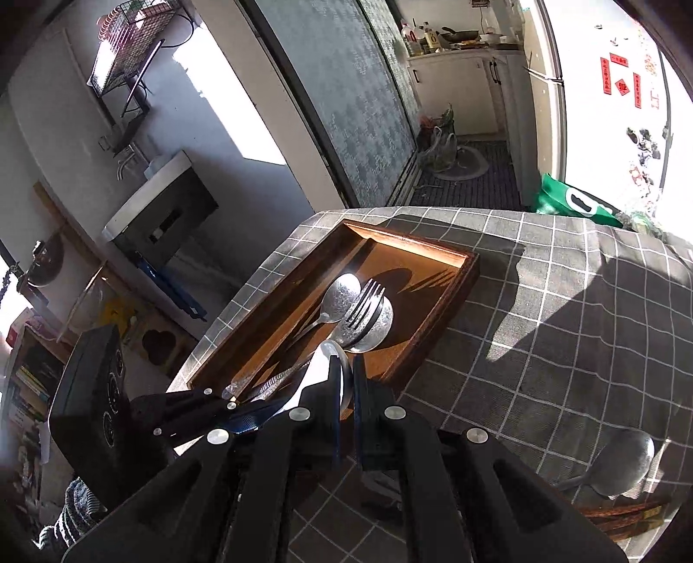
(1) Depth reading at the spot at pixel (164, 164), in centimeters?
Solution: 63.0 cm.
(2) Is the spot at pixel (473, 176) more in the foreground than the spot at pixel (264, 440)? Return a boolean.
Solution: False
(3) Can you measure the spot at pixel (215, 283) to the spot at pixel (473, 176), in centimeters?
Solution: 144.7 cm.
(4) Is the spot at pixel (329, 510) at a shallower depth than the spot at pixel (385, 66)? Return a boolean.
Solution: True
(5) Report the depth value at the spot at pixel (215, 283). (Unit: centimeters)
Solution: 109.4 cm.
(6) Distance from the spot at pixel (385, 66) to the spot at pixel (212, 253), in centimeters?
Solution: 137.8 cm.
